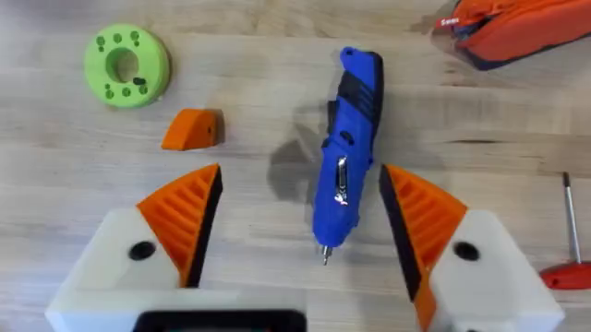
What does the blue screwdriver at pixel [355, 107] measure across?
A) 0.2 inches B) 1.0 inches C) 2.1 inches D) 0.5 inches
C
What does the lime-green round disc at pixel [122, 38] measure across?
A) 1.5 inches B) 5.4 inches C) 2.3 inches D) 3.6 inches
D
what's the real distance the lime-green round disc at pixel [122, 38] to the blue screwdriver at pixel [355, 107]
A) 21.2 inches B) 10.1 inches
B
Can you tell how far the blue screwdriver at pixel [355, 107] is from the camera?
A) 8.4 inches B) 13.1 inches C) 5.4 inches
B
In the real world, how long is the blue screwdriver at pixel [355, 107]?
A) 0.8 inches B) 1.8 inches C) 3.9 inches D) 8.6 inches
D
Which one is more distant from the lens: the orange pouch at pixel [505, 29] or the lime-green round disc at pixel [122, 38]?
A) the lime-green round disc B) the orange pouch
A
